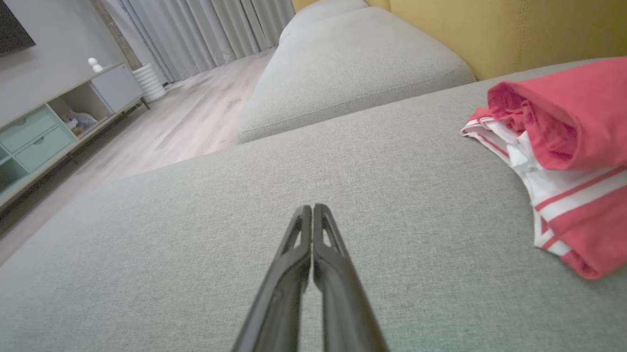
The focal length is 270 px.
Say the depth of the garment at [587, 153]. 5.5 inches.
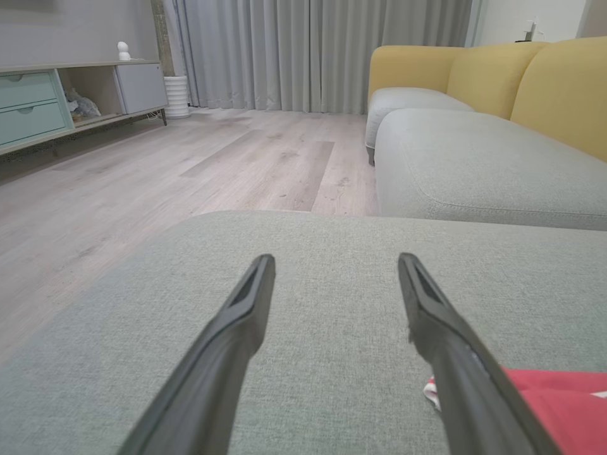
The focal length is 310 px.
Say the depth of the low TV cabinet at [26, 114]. 62.9 inches.
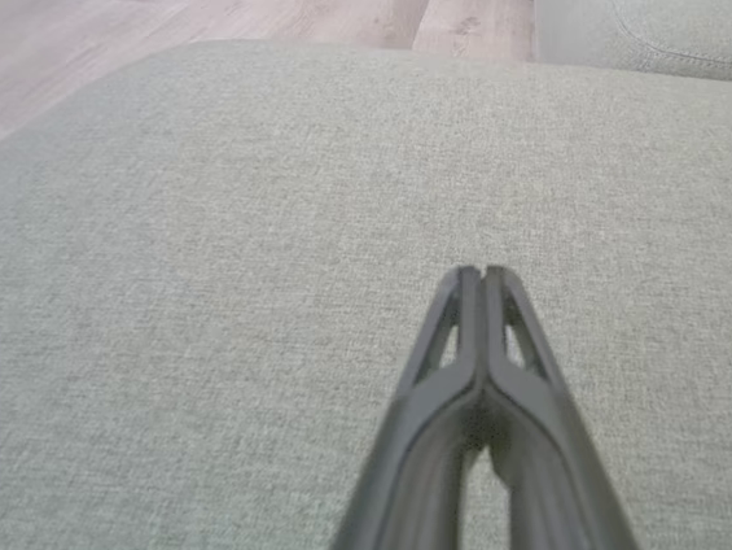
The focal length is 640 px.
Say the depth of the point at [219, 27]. 55.9 inches.
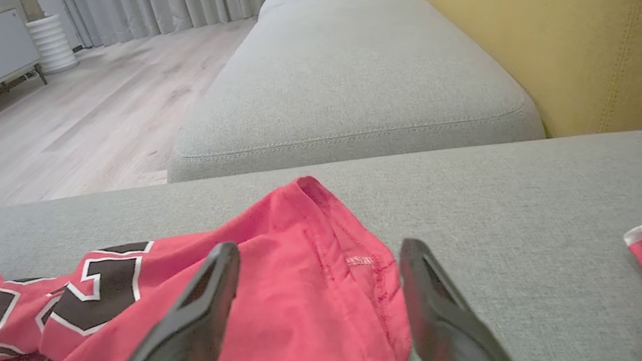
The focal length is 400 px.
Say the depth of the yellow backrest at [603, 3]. 17.9 inches.
